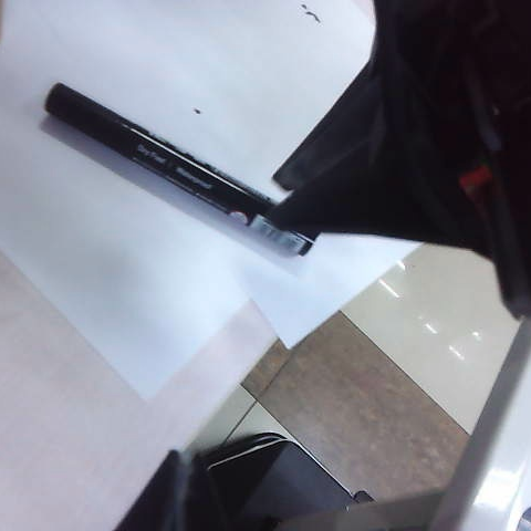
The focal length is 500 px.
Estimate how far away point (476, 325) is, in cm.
126.0
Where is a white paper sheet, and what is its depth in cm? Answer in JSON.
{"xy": [146, 270], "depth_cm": 21.9}
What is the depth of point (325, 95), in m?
0.308
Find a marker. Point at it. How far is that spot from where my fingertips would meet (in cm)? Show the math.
Where the fingertips would meet: pixel (186, 468), depth ≈ 9.5 cm
Marker: pixel (200, 179), depth ≈ 23.2 cm
Ahead = object depth - fingertip depth = 23.2 - 9.5 = 13.7 cm
Right of the fingertips ≈ -0.7 cm
Down from the fingertips ≈ -7.8 cm
Straight-line distance = √(ahead² + right² + down²) = √(13.7² + (-0.7)² + (-7.8)²) = 15.8 cm
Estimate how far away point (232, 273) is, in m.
0.234
